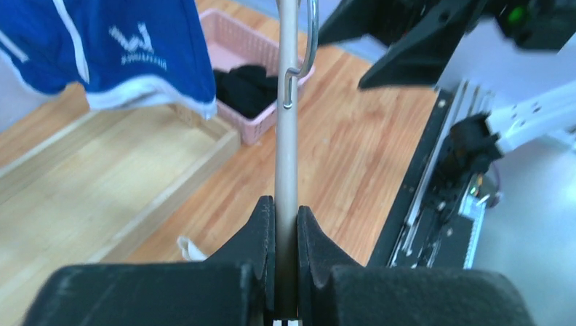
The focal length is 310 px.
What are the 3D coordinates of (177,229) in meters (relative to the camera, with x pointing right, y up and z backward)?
(-0.187, -0.112, -0.527)

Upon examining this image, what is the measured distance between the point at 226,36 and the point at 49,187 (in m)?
0.48

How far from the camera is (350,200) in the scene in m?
0.59

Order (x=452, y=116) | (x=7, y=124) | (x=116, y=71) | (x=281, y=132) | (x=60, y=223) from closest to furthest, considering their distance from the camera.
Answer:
(x=281, y=132)
(x=116, y=71)
(x=60, y=223)
(x=7, y=124)
(x=452, y=116)

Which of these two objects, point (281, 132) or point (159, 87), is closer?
point (281, 132)

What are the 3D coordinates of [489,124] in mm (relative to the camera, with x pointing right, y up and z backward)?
(338, 65, -519)

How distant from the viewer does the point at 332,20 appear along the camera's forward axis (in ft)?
0.97

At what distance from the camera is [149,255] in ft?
1.64

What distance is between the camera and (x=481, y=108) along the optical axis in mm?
763

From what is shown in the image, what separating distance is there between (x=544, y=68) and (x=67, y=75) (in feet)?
2.93

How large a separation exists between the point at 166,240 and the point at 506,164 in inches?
27.91

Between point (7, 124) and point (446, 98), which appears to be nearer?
point (7, 124)

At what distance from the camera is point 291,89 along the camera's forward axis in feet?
0.51

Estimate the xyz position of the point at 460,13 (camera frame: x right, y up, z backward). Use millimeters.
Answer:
(132, 115, -240)

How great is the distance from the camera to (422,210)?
593 mm

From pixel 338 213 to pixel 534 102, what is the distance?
36.1cm

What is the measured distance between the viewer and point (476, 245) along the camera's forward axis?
563 mm

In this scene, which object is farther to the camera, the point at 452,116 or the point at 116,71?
the point at 452,116

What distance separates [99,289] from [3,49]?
41.5cm

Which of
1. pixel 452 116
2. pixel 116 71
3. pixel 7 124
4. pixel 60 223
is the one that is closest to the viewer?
pixel 116 71

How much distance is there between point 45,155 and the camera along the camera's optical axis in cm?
53.3

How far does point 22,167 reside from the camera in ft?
1.68

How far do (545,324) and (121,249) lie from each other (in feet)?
2.26
